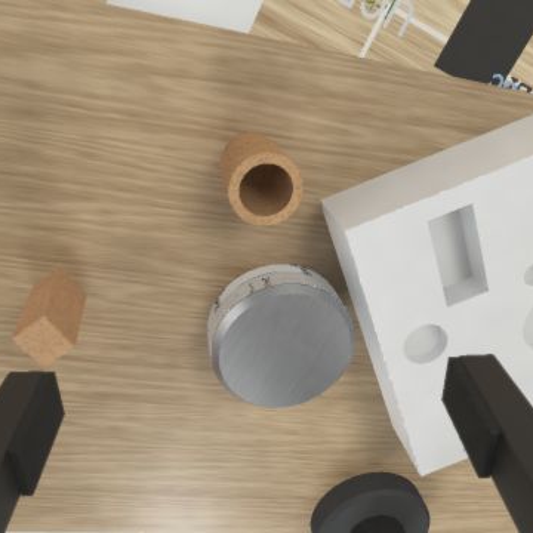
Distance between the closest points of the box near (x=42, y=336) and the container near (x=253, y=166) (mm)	102
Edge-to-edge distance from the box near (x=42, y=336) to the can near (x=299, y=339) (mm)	72
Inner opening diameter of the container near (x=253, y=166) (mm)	26
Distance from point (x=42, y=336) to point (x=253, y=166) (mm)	130
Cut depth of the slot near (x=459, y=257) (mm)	18
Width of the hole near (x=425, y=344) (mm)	27
